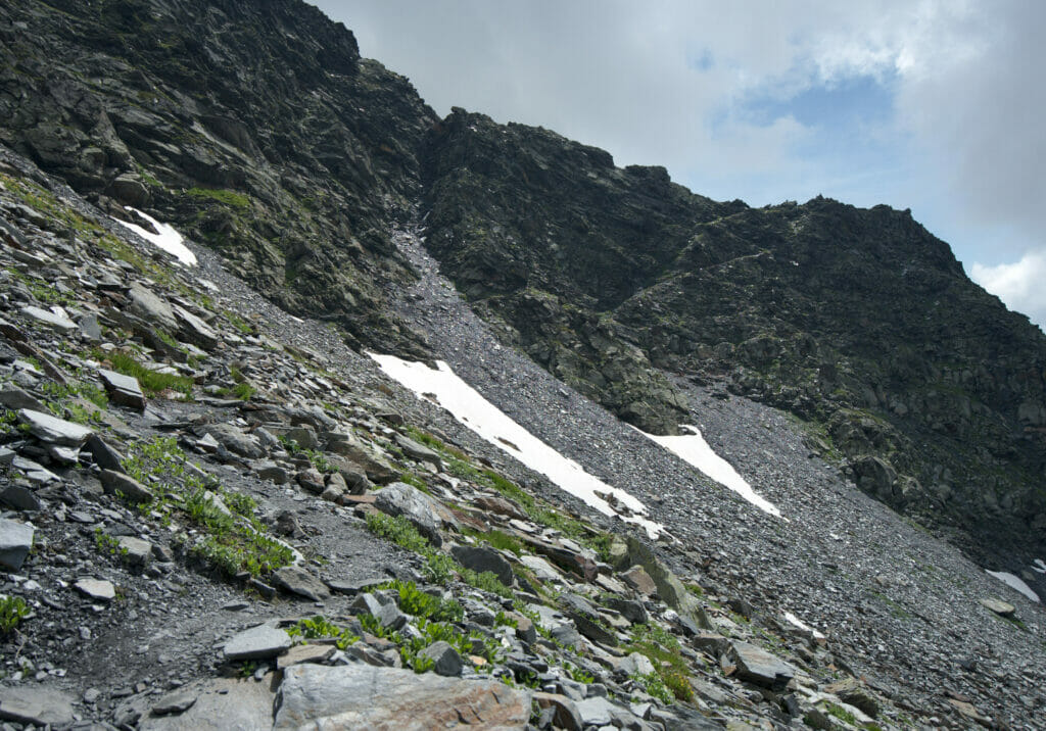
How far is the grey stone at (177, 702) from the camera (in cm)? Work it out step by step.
Endpoints: (151, 713), (198, 694)
Physical size: about 45.0 cm
Size in pixels = sqrt((198 - 151)^2 + (713 - 694)^2) = 51 px
Focal length: about 510 px
Depth = focal length * physical size / size in pixels = 510 * 45.0 / 51 = 450.0 cm
